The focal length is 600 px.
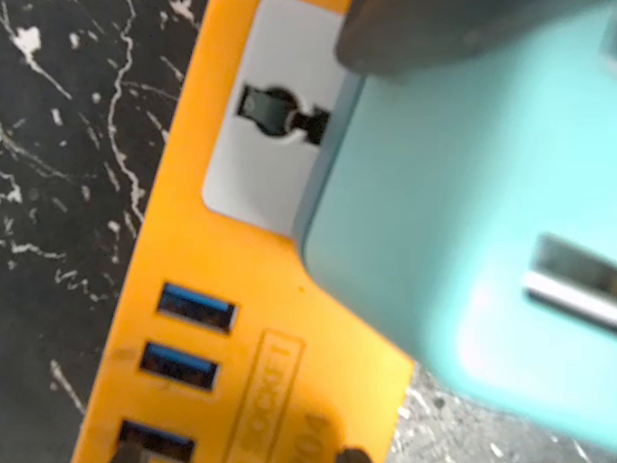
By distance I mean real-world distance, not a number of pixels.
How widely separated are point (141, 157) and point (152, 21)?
0.074 ft

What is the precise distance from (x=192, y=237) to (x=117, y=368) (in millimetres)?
22

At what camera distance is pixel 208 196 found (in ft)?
0.295

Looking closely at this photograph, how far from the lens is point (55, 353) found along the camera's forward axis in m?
0.109

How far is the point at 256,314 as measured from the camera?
0.093 meters

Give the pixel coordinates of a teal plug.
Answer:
(551,211)

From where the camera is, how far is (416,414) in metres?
0.121

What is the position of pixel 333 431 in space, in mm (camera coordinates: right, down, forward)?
(3, 28, 97)

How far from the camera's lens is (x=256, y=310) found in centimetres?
9.3

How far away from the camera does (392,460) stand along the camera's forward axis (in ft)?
0.401

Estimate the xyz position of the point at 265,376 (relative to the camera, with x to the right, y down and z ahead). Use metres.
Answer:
(-0.007, 0.020, 0.094)

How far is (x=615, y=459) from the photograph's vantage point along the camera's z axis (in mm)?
130

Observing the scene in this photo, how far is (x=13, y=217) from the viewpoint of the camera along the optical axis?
103 millimetres

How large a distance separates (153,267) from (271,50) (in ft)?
0.116
